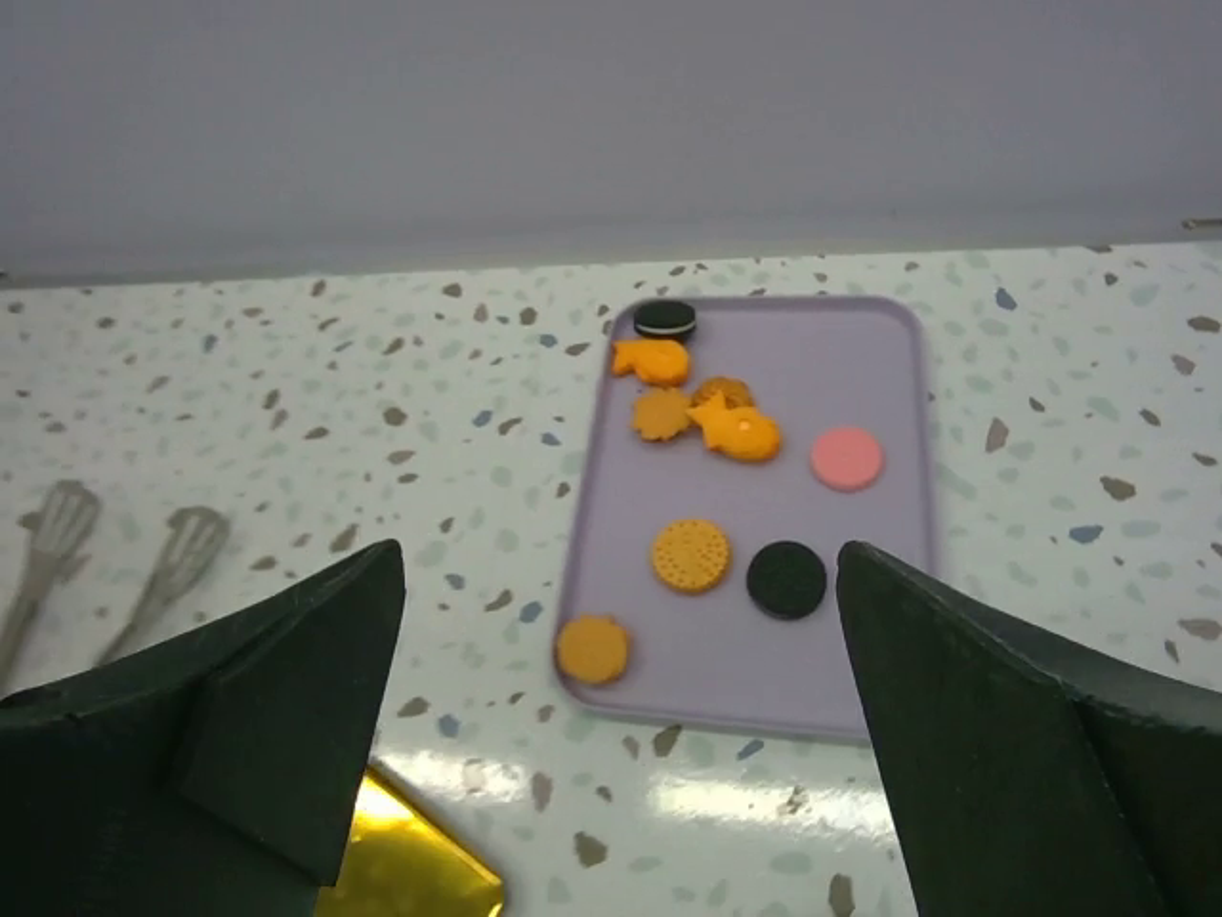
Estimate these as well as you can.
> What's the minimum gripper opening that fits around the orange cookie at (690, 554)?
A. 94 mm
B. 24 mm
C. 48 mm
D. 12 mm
C
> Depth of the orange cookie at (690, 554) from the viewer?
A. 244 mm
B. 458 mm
B
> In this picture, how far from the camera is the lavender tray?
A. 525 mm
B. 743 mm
A
